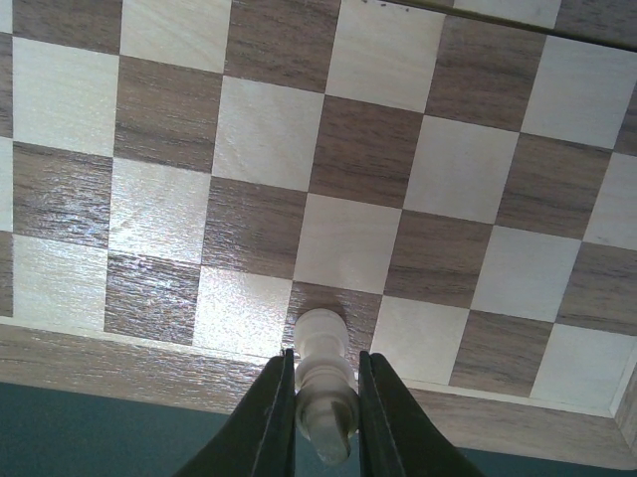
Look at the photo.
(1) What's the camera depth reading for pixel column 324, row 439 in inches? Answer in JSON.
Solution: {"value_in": 3.2}
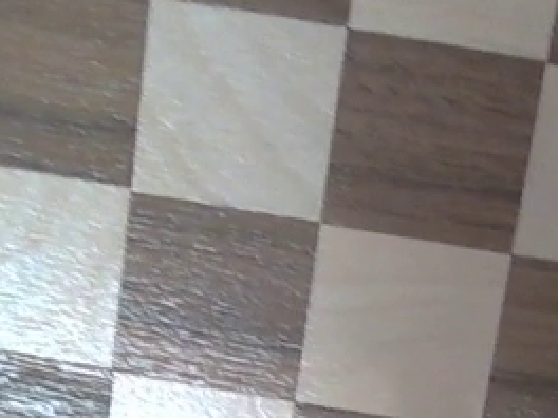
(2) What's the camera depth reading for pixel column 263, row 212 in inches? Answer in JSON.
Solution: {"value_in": 5.3}
